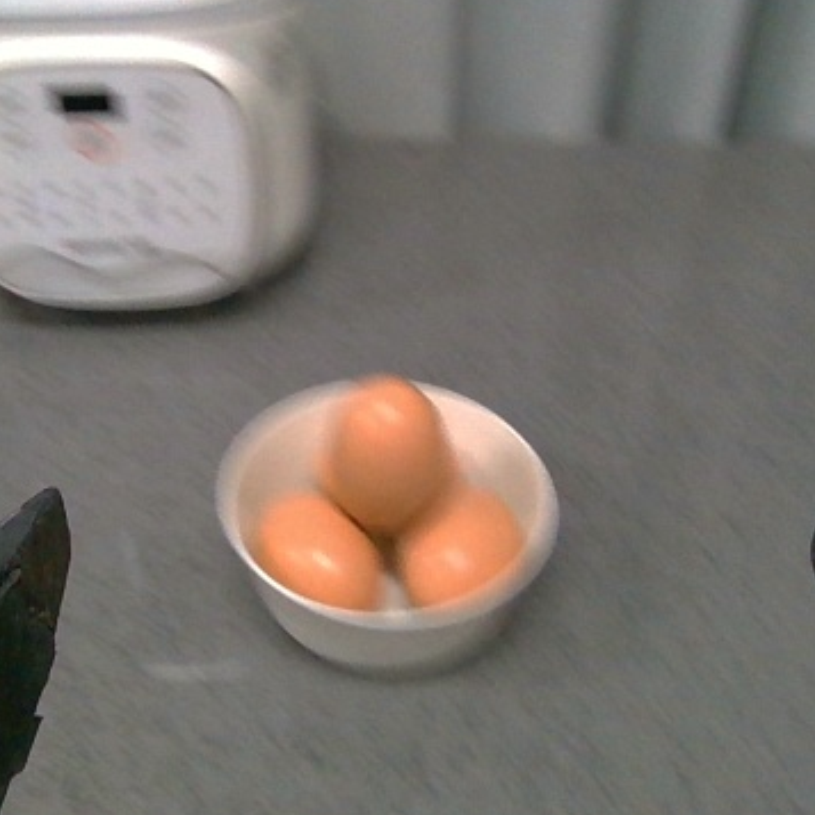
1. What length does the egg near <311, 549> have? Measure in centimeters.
5.1 centimeters
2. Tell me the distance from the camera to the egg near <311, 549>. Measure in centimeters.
31.2 centimeters
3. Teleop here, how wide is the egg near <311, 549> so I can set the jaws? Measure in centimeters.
3.0 centimeters
